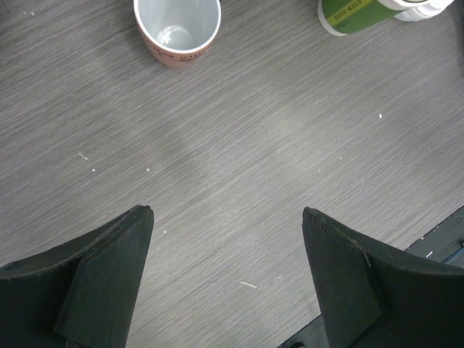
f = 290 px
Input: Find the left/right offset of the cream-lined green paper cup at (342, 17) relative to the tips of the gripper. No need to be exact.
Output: Right by 125 mm
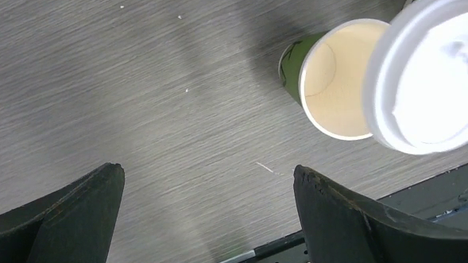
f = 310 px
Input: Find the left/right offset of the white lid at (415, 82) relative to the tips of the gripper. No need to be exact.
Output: Right by 105 mm
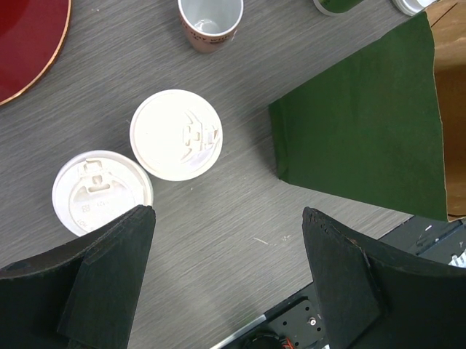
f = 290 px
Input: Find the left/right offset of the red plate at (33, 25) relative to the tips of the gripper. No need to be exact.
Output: Left by 237 mm
